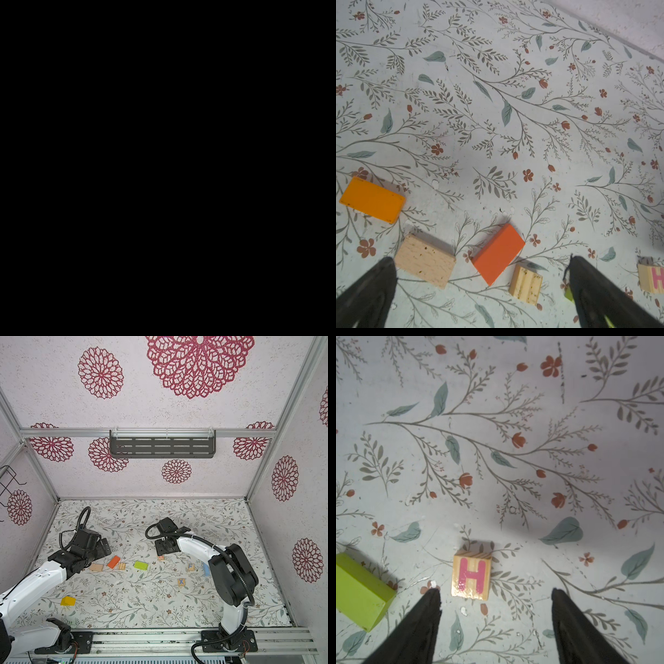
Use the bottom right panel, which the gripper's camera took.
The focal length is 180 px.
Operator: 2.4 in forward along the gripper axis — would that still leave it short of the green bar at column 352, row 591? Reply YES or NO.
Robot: NO
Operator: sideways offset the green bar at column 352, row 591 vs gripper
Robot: Left: 11.4 cm
